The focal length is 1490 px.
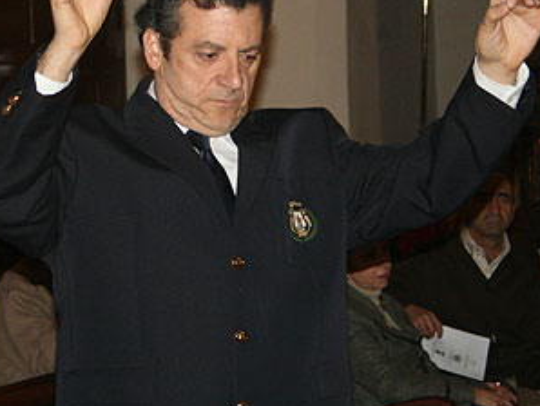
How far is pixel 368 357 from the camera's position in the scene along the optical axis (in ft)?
16.0

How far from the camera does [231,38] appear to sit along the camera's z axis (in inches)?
90.8

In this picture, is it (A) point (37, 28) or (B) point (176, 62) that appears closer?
(B) point (176, 62)

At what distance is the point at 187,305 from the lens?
7.61ft

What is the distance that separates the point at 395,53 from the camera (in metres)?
10.5

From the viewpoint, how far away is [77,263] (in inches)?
92.2

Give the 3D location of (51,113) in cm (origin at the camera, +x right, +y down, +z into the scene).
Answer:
(-33, -13, 221)

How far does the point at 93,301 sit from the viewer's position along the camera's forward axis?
2326 millimetres

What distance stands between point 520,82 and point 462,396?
2827mm

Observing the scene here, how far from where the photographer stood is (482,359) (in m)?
5.38

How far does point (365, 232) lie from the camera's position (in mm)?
2532

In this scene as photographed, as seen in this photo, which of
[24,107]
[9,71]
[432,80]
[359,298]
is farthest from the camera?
[432,80]

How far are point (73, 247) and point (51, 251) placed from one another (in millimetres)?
47

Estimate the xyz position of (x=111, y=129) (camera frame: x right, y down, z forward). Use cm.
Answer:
(-26, -12, 242)

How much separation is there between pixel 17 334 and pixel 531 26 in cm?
260

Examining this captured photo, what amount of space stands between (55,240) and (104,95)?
194 inches

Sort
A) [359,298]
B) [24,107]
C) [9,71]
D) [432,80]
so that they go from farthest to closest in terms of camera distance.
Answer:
[432,80], [9,71], [359,298], [24,107]

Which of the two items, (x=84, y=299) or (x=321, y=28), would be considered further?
(x=321, y=28)

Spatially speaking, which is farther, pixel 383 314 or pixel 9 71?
pixel 9 71

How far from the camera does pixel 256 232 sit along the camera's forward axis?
7.77 ft

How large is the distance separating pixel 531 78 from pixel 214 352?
2.29ft

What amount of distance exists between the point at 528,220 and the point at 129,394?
660 cm

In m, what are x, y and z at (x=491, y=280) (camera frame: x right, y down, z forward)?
(0.89, 0.31, 6.06)
